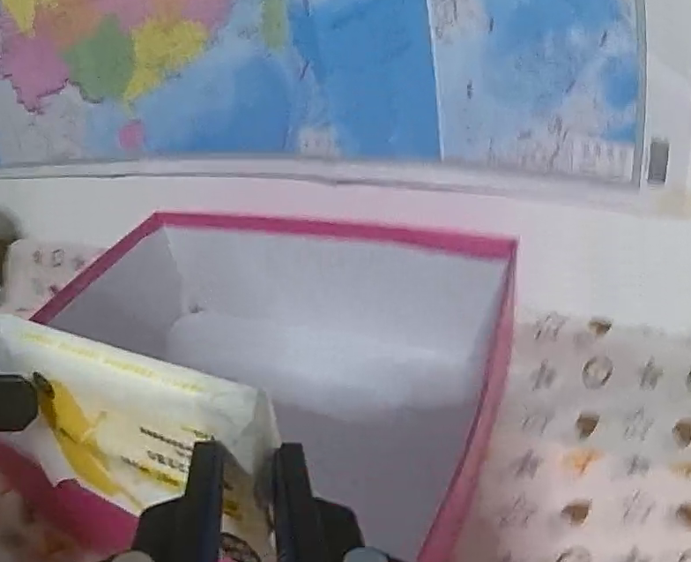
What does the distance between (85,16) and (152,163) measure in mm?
151

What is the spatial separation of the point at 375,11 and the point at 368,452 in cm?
27.6

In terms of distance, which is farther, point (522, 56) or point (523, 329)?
point (523, 329)

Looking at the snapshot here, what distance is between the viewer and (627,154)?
0.29 m

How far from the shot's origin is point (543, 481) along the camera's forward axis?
30.7 cm

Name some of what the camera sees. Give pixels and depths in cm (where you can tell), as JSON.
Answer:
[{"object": "patterned pink tablecloth", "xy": [680, 492], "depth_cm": 28.0}, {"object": "box", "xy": [479, 440]}]

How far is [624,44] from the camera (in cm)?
26.0

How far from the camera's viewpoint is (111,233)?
530 millimetres

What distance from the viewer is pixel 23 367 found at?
0.15 meters

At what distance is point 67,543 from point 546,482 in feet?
1.01

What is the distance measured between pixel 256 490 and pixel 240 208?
348 mm

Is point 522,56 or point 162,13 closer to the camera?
point 522,56

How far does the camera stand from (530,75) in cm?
29.6

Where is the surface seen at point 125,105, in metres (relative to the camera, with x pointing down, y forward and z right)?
(-0.158, 0.429, -0.186)

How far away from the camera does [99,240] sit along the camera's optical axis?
54.6 cm

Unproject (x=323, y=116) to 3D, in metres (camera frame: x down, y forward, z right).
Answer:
(-0.115, 0.367, -0.013)

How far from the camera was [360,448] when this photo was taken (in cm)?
33.6
